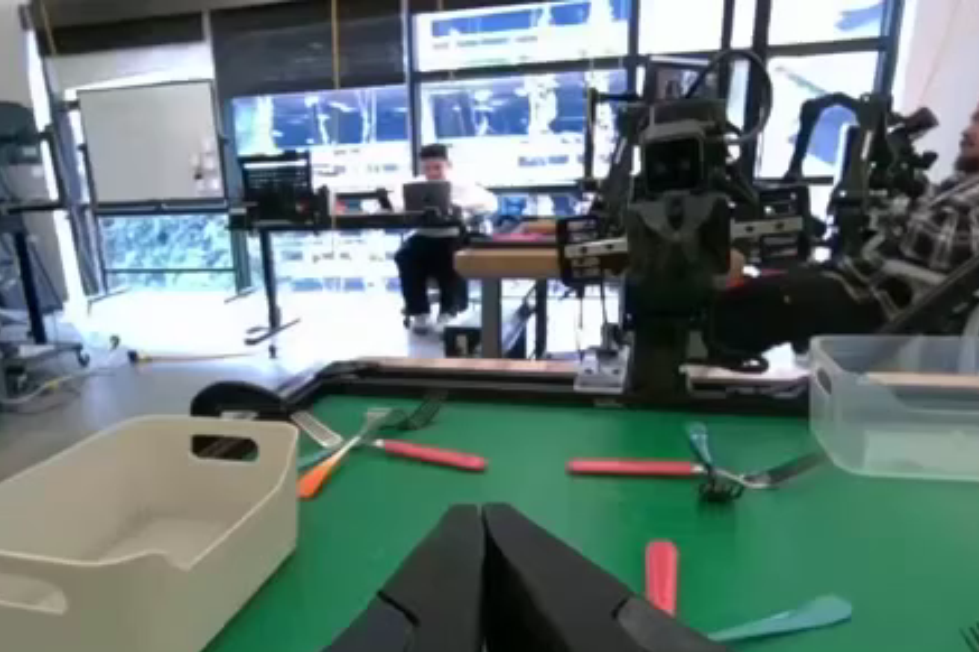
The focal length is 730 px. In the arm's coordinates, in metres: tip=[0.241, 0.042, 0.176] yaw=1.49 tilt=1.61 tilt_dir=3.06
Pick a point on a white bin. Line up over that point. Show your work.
White bin: pixel (57, 597)
Where the gripper would land: below the image
Gap right in the image ≈ -0.188 m
Gap up in the image ≈ 0.212 m
Image right, in the arm's axes = (cos(yaw), sin(yaw)) = (cos(1.49), sin(1.49)) = (0.081, 0.997)
Image up, in the arm's axes = (-sin(yaw), cos(yaw)) = (-0.997, 0.081)
Move = gap right · image right + gap up · image up = -0.188 · (0.081, 0.997) + 0.212 · (-0.997, 0.081) = (-0.227, -0.170) m
Goal = tip + move = (0.241, 0.042) + (-0.227, -0.170) = (0.014, -0.128) m
Distance to move = √((-0.227)² + (-0.170)²) = 0.284 m
Already lined up (within 0.02 m)? 0.284 ≥ 0.02, so no
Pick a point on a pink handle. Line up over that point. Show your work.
Pink handle: pixel (659, 550)
Where the gripper would land: below the image
Gap right in the image ≈ 0.141 m
Gap up in the image ≈ 0.310 m
Image right, in the arm's axes = (cos(yaw), sin(yaw)) = (cos(1.49), sin(1.49)) = (0.081, 0.997)
Image up, in the arm's axes = (-sin(yaw), cos(yaw)) = (-0.997, 0.081)
Move = gap right · image right + gap up · image up = 0.141 · (0.081, 0.997) + 0.310 · (-0.997, 0.081) = (-0.298, 0.166) m
Goal = tip + move = (0.241, 0.042) + (-0.298, 0.166) = (-0.057, 0.208) m
Distance to move = √((-0.298)² + 0.166²) = 0.341 m
Already lined up (within 0.02 m)? 0.341 ≥ 0.02, so no
